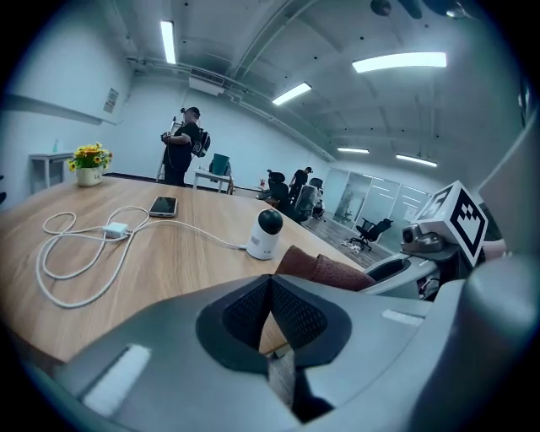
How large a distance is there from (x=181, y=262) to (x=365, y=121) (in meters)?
5.263

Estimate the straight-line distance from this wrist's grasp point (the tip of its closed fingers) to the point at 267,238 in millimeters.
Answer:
169

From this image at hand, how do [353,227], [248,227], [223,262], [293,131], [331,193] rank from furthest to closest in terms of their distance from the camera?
[331,193], [353,227], [293,131], [248,227], [223,262]

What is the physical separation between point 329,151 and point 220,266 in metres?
6.139

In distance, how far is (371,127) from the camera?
3.117 meters

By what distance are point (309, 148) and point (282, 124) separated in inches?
70.43

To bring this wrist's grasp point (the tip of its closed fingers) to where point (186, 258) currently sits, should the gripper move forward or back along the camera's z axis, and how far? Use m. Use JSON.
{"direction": "forward", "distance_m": 0.100}

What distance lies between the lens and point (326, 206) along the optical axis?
18.779 ft

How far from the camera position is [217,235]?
0.322 meters

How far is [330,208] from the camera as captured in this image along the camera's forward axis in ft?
18.180

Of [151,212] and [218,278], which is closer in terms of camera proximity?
[218,278]

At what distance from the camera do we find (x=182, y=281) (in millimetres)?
163

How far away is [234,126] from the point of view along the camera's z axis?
338.0cm

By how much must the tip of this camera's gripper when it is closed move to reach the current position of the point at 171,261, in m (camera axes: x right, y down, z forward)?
(-0.183, 0.034, 0.079)

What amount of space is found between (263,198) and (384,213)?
4751 millimetres

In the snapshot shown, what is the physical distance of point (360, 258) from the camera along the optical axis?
2.379m

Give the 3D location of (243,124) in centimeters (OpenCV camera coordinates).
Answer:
(-79.0, -276.2, 347.1)

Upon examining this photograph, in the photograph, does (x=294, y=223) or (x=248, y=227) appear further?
(x=294, y=223)

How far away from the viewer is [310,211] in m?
2.522

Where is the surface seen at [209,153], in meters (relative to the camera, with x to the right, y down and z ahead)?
(-1.725, -1.750, 3.334)

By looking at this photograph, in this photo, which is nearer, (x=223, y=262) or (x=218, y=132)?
(x=223, y=262)

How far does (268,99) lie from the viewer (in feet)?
8.968

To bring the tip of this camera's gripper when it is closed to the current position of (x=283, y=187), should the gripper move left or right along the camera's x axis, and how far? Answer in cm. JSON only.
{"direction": "right", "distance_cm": 18.4}

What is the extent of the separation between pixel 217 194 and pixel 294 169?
4657 millimetres

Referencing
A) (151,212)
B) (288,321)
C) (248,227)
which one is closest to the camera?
(288,321)

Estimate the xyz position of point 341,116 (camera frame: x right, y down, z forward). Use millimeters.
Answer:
(2403, -3223, 3286)

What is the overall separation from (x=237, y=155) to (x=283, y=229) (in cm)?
387.0
